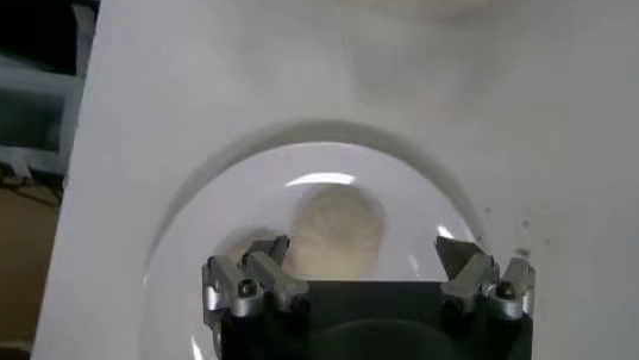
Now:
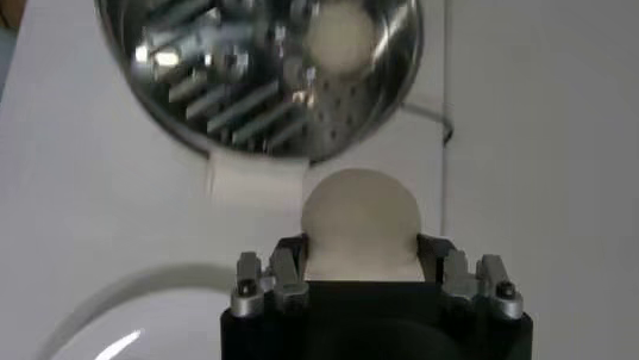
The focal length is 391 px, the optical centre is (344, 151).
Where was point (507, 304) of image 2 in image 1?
on the gripper
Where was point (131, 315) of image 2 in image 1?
[272, 169]
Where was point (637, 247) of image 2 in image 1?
out of view
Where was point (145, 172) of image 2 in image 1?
[280, 1]
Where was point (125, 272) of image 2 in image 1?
[261, 122]
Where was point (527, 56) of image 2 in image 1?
out of view
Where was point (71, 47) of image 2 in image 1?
out of view
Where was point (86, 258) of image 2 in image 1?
[216, 101]
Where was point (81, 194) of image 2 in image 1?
[208, 26]
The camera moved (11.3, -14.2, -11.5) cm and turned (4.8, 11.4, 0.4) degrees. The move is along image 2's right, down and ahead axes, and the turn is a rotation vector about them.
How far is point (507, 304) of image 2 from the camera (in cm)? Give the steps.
Match in image 1: it moves with the camera, so can't triangulate
Depth by eye: about 14.4 cm
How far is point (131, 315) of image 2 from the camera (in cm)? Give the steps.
Match in image 1: (272, 169)
Lens distortion: small
Without the rotation = (272, 169) rotated by (-4.8, -11.4, -0.4) degrees = (187, 205)
Parallax in y = 205 - 315 = -110 px
Pixels from centre = 205 - 151 = 54 px
Depth = (focal length * move down - pixels from centre * move ahead) / parallax = (391 * (-14.2) - 54 * (-11.5)) / (-110) = (-5552.2 - (-621)) / (-110) = -4931.2 / (-110) = 44.8 cm
